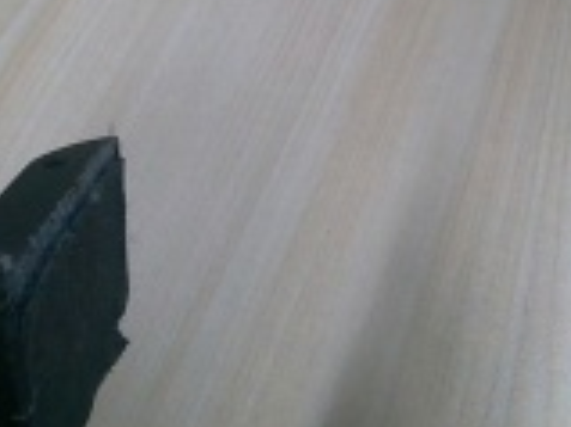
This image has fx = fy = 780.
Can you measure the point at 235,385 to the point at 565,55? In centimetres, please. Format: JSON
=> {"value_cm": 11.7}
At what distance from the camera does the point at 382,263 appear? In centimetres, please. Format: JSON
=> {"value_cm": 17.5}
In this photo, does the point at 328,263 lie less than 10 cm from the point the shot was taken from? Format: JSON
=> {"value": false}
